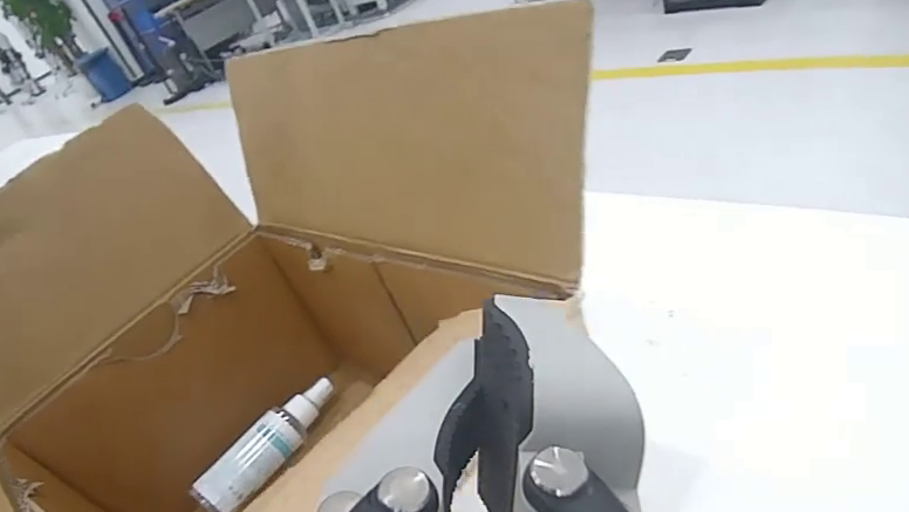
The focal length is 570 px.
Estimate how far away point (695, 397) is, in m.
0.396
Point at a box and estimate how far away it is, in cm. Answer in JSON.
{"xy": [52, 354], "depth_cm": 36.9}
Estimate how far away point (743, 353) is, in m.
0.409
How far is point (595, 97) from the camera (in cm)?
224.4
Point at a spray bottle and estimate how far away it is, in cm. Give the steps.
Location: (260, 449)
Endpoints: (206, 507), (331, 382)
Span in pixels = sqrt((331 - 206)^2 + (507 - 382)^2) = 177 px
Real span ≈ 13.4 cm
Distance = focal length * real span / span in pixels = 570 * 13.4 / 177 = 43.2 cm
